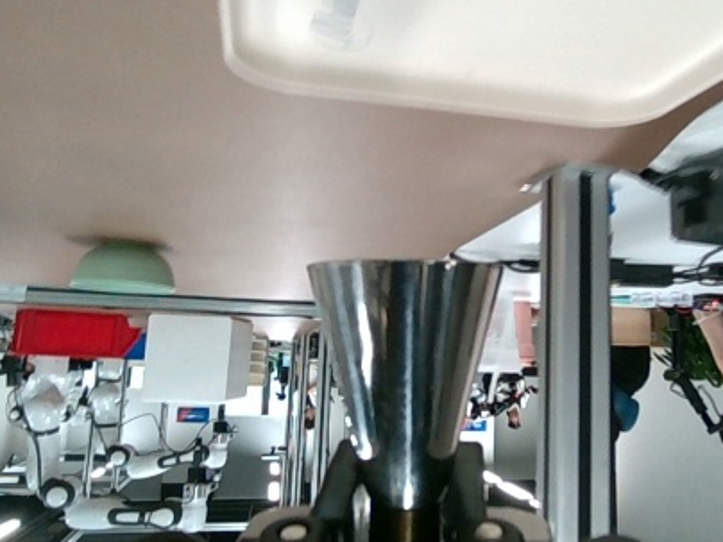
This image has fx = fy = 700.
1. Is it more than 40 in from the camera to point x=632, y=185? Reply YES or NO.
NO
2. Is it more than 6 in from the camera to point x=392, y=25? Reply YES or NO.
YES
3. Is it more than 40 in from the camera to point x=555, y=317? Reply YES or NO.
NO
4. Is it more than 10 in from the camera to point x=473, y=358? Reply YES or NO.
NO
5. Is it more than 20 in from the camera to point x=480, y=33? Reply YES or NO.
NO
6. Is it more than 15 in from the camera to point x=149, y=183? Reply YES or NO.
YES
